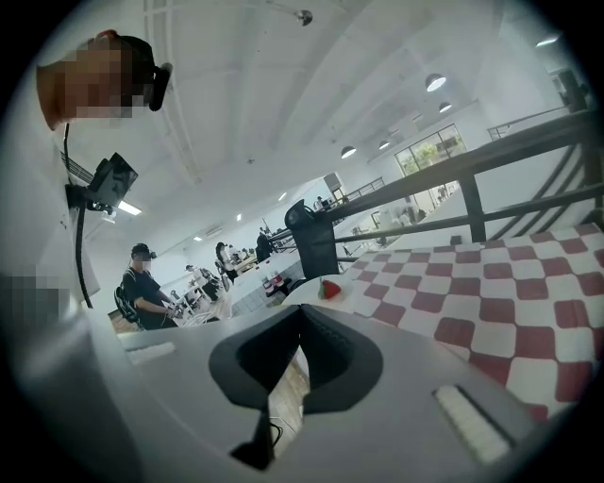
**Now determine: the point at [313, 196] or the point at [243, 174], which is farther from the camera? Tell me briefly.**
The point at [313, 196], it's more distant.

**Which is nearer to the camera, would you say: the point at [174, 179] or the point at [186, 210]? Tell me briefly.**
Pretty sure it's the point at [174, 179].

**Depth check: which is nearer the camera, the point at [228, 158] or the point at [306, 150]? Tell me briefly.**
Pretty sure it's the point at [228, 158].

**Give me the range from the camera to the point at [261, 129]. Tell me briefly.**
Roughly 3.2m from the viewpoint.

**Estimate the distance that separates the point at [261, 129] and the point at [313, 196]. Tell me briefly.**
Around 2.9m, point to point.

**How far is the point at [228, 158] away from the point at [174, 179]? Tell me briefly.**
approx 1.6m

